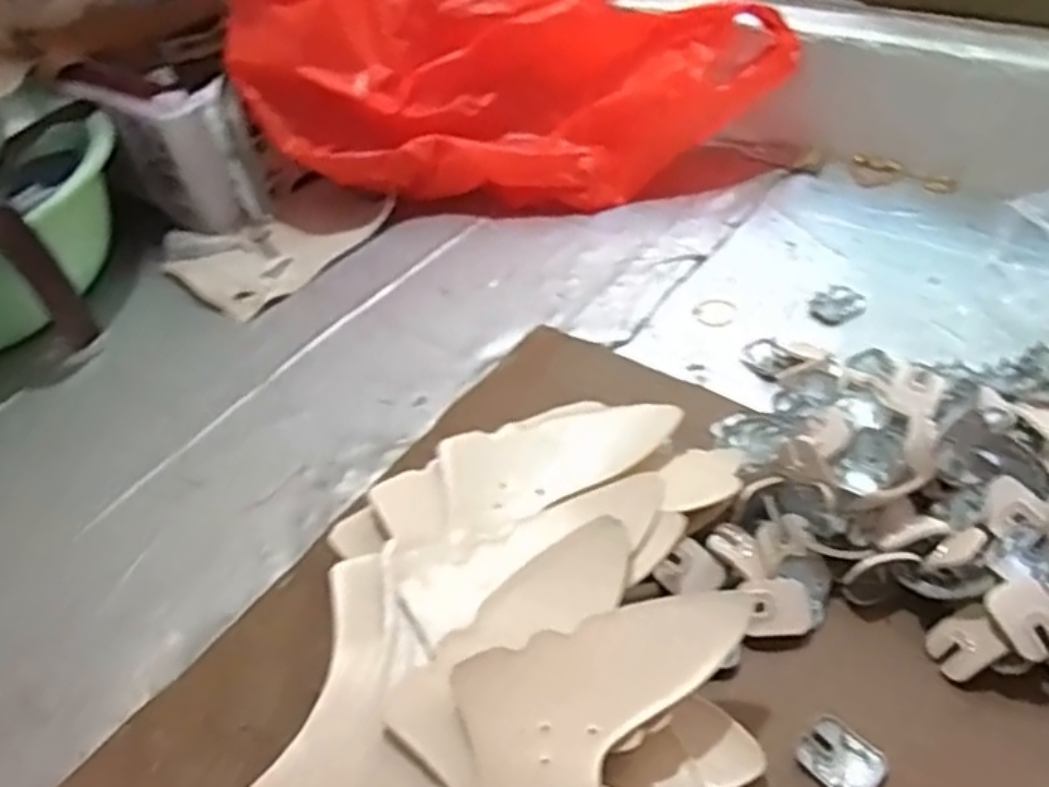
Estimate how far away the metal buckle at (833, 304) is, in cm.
68.9
